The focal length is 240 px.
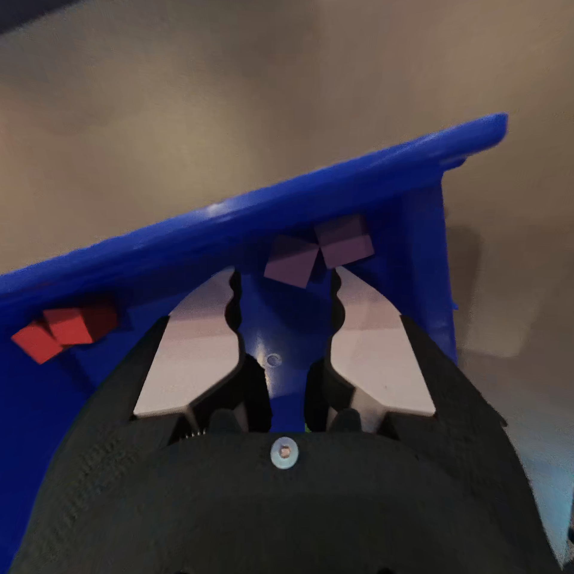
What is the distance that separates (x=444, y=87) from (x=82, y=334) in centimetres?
25.4

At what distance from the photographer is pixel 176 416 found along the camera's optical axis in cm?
6.0

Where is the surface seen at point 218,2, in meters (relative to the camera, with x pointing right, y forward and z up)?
(-0.034, 0.119, 0.141)

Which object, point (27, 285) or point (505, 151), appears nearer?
point (27, 285)

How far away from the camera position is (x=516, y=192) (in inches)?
5.42

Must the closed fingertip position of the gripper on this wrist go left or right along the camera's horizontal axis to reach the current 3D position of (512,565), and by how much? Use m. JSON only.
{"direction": "right", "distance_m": 0.035}

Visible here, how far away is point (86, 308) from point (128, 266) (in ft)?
0.368

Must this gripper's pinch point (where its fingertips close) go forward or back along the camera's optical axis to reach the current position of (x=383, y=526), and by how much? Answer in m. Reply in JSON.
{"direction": "back", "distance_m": 0.103}

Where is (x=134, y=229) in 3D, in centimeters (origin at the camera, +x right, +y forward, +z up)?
(-10.2, 16.0, 3.8)

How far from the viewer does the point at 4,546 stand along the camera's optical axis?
0.150 metres

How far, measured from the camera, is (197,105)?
0.134 m

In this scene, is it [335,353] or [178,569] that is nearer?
[178,569]

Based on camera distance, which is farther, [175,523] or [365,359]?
[365,359]

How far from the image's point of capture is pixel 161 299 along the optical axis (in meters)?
0.173

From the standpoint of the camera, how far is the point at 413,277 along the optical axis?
4.29 inches

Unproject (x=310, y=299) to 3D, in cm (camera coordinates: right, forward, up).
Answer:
(1.6, 16.6, -0.9)

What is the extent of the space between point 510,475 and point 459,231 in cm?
13.5

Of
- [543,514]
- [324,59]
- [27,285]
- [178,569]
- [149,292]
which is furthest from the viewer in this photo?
[543,514]

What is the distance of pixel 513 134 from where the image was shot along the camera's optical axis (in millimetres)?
129

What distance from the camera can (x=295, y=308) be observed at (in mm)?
168

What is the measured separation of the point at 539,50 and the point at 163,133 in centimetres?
19.7

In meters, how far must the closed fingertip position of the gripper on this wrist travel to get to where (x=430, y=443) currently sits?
0.105

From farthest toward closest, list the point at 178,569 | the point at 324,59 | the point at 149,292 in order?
the point at 149,292, the point at 324,59, the point at 178,569

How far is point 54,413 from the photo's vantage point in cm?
18.7

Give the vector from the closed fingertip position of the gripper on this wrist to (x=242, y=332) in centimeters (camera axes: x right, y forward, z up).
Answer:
(-3.2, 3.4, -4.4)

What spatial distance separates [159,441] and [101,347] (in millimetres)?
181

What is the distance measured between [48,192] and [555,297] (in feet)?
1.097
